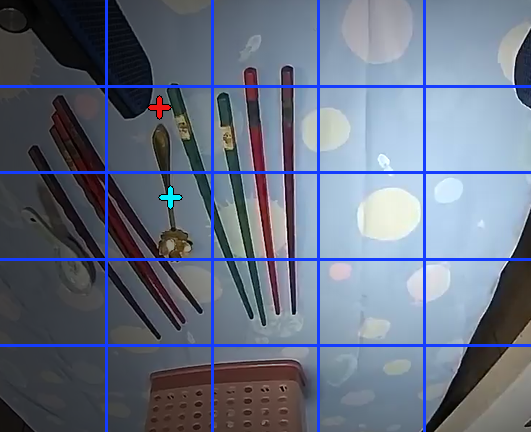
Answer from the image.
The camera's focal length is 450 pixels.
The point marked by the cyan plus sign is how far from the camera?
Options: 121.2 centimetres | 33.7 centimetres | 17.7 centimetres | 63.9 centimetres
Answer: 33.7 centimetres
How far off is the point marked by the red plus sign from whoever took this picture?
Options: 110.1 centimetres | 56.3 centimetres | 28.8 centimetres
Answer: 28.8 centimetres
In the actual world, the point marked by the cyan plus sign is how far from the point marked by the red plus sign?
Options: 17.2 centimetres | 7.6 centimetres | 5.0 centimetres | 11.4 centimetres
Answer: 7.6 centimetres
